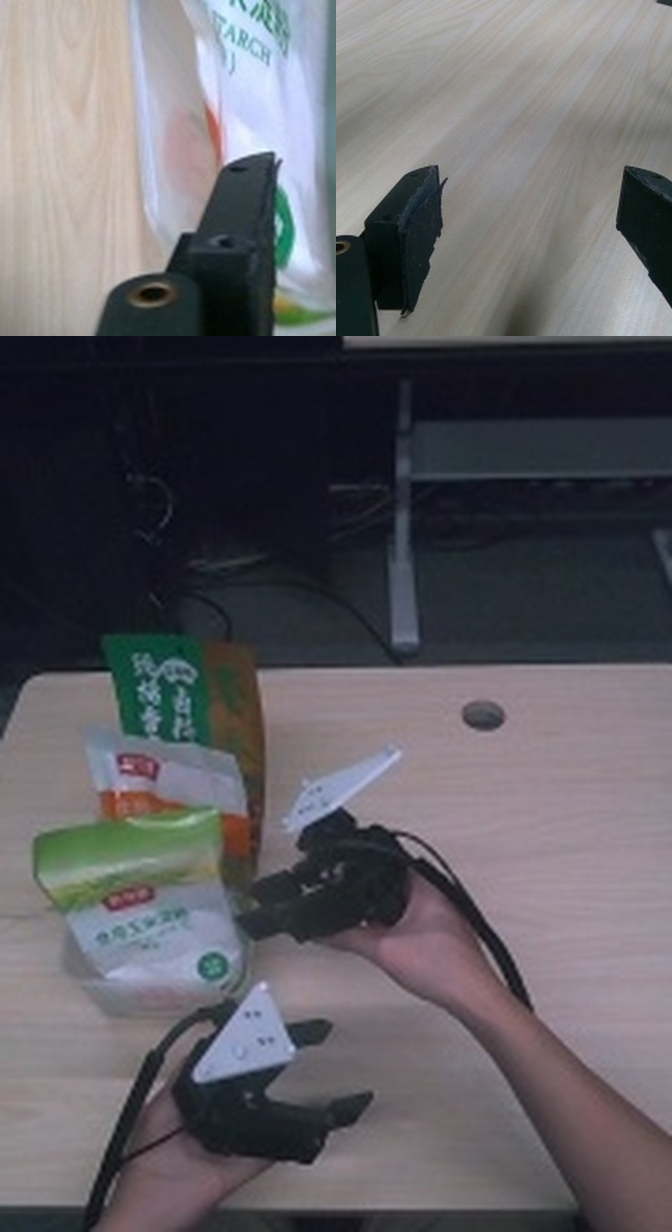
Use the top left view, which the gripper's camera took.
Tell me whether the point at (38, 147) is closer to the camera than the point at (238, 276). No
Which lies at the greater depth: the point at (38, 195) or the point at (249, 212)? The point at (38, 195)
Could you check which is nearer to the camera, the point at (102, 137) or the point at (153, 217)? The point at (153, 217)
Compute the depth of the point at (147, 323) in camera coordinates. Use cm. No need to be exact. 7 cm
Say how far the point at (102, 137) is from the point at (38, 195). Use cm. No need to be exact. 4 cm
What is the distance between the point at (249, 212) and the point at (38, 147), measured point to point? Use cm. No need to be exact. 26 cm
